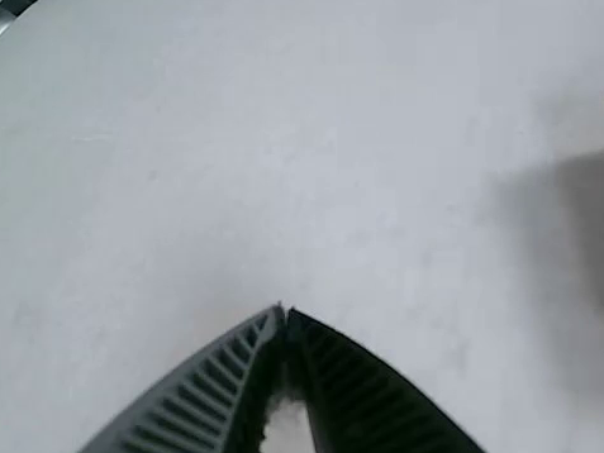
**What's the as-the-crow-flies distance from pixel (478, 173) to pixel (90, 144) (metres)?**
0.170 metres

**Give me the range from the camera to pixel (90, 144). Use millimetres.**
262 millimetres

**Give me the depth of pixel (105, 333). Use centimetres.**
21.3 centimetres

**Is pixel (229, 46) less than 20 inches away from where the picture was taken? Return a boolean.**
True

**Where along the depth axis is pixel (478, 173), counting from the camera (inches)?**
8.1 inches

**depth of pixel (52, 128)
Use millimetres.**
273 millimetres

